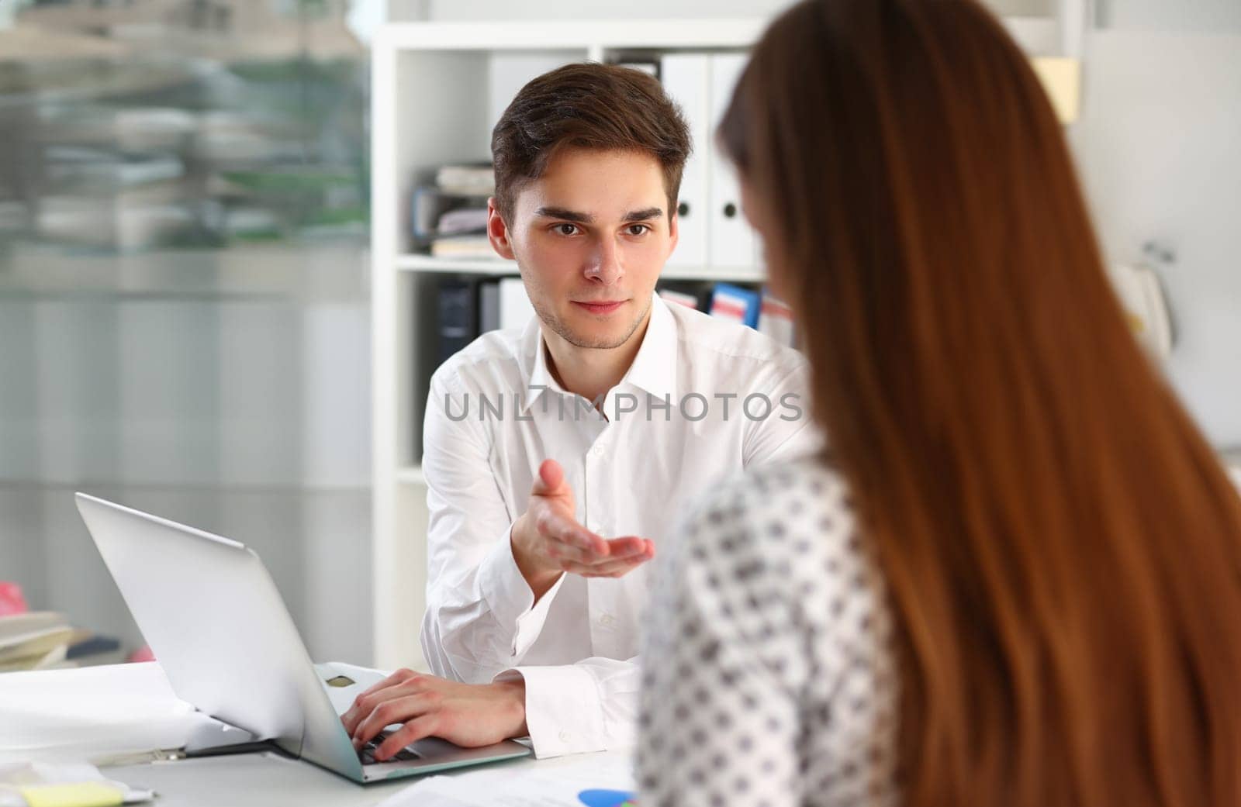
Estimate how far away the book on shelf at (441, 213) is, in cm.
293.9
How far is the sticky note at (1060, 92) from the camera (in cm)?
256.6
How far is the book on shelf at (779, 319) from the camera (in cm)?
278.7
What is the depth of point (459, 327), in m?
2.953
